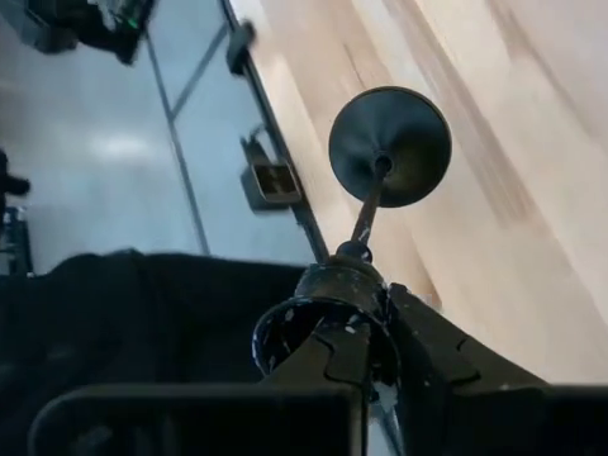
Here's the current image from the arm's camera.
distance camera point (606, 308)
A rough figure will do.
22 centimetres or so.
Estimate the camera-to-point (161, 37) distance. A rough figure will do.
Somewhere near 283 centimetres.
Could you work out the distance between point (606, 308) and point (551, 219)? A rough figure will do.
About 6 centimetres apart.
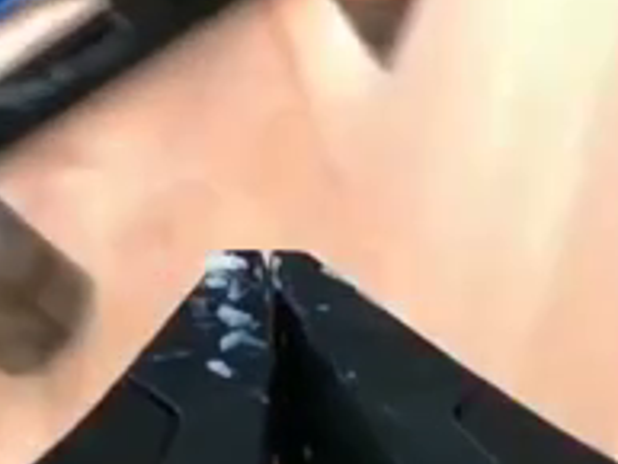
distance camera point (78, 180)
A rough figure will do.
68 centimetres or so.
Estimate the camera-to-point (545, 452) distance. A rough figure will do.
Somewhere near 7 centimetres.
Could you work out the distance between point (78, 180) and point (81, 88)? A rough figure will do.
About 8 centimetres apart.
